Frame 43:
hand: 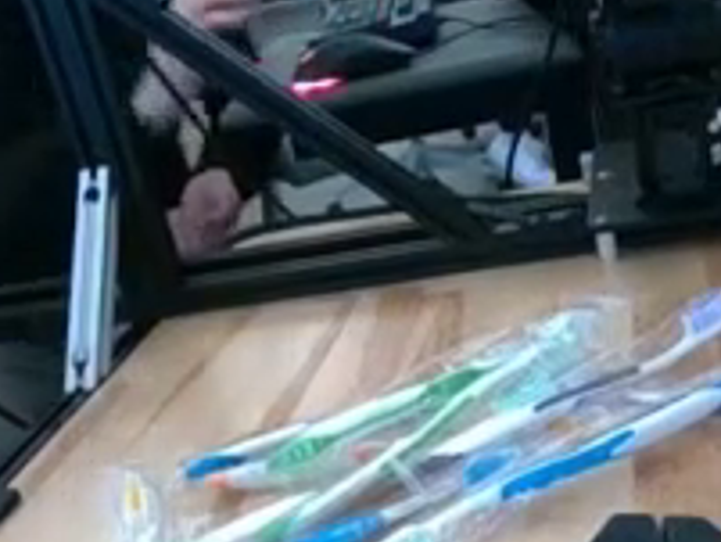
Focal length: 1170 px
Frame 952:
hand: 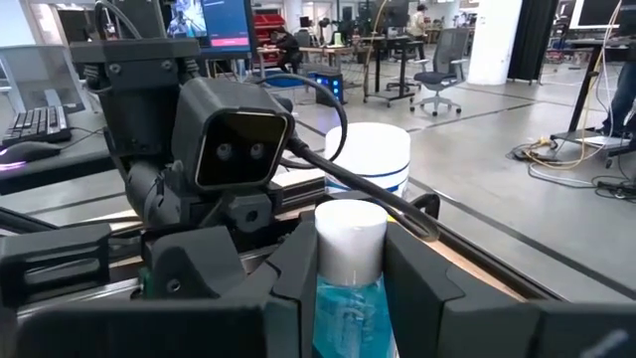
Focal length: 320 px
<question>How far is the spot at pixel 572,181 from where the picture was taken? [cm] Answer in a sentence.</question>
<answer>In camera coordinates, the spot at pixel 572,181 has a depth of 258.5 cm.</answer>
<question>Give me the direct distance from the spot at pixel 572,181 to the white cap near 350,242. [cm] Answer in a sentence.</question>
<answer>The real-world distance between the spot at pixel 572,181 and the white cap near 350,242 is approximately 322.8 cm.</answer>
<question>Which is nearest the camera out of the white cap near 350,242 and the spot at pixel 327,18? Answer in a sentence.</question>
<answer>In this photo, of the white cap near 350,242 and the spot at pixel 327,18, the one closer to the camera is the white cap near 350,242.</answer>
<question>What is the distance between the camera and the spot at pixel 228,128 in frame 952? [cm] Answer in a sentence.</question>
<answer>Seen from the camera, the spot at pixel 228,128 in frame 952 lies at a depth of 15.4 cm.</answer>
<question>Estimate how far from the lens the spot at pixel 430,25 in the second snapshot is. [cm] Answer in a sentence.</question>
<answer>The picture puts the spot at pixel 430,25 in the second snapshot at a depth of 547.0 cm.</answer>
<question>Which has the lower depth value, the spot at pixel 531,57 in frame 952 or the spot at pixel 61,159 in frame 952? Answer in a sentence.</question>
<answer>Between the spot at pixel 61,159 in frame 952 and the spot at pixel 531,57 in frame 952, the nearer to the camera turns out to be the spot at pixel 61,159 in frame 952.</answer>
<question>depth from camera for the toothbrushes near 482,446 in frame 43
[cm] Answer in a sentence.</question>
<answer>The estimated depth of the toothbrushes near 482,446 in frame 43 from the camera is 48.3 cm.</answer>
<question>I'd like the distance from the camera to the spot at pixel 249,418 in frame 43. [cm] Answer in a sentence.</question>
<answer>The camera is separated from the spot at pixel 249,418 in frame 43 by 62.1 cm.</answer>
